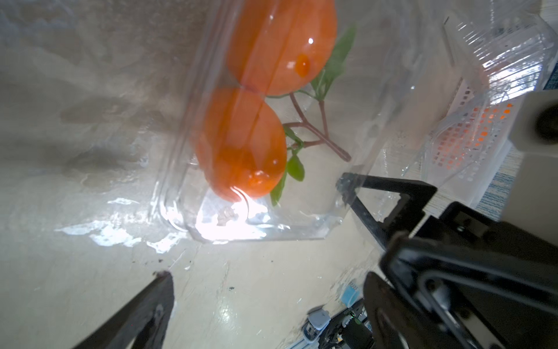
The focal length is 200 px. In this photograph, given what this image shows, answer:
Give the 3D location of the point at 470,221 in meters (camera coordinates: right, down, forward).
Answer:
(0.156, 0.038, 0.152)

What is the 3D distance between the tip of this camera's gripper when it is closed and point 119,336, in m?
0.058

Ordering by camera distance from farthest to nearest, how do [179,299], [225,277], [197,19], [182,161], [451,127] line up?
[451,127] → [225,277] → [179,299] → [182,161] → [197,19]

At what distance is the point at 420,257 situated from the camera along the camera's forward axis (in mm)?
83

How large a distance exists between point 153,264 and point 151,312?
8.9 cm

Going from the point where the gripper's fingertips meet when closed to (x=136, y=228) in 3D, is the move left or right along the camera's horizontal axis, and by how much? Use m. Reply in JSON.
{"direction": "left", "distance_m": 0.091}

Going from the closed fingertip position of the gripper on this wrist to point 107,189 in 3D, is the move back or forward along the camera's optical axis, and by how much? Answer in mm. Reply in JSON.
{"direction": "forward", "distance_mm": 20}

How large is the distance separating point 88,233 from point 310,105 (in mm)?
186

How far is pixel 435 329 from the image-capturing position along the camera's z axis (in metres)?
0.063

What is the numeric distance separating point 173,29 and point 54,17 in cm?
4.7

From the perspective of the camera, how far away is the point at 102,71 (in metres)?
0.097

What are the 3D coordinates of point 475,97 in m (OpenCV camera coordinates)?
(0.414, -0.135, 0.393)

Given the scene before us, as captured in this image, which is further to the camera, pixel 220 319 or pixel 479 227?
pixel 220 319

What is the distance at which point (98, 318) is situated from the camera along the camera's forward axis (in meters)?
0.139

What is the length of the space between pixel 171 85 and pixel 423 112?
0.420 m

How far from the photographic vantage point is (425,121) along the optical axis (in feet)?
1.244

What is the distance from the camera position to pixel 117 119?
10.7 cm

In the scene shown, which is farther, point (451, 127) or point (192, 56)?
point (451, 127)

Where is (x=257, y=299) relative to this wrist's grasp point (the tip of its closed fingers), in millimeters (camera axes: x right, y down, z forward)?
(-16, 106, 156)

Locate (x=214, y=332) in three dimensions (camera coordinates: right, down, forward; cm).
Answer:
(-6.3, 17.4, 22.3)

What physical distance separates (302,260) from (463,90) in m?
0.483

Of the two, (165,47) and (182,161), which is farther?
(182,161)

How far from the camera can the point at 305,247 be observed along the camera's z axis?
0.904 feet

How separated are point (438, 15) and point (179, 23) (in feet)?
1.131

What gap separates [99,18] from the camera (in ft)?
0.296

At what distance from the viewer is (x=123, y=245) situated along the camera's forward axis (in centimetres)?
13.2

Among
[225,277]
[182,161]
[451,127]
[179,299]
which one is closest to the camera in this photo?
[182,161]
